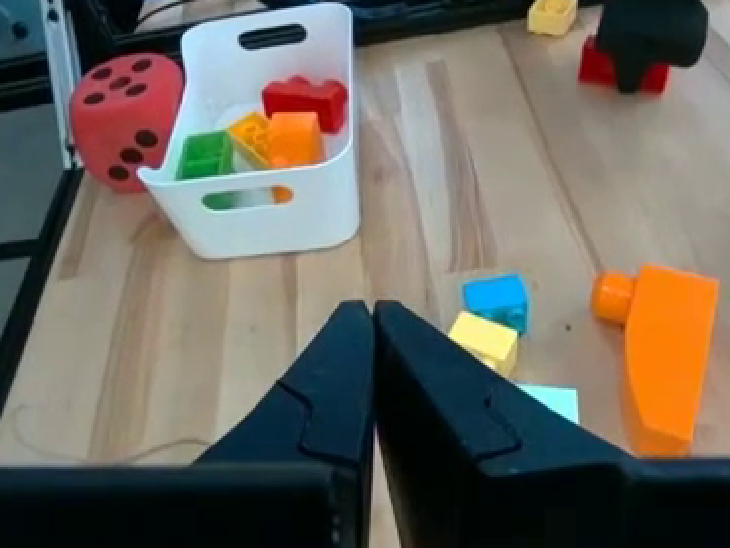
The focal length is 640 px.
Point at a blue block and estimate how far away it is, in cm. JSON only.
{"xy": [496, 300], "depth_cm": 34.6}
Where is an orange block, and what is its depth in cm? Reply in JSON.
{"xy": [663, 300], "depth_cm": 32.7}
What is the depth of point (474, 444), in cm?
6.3
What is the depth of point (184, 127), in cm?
48.5
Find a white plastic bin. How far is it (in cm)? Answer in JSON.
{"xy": [308, 223], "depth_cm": 41.7}
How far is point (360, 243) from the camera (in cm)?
43.5
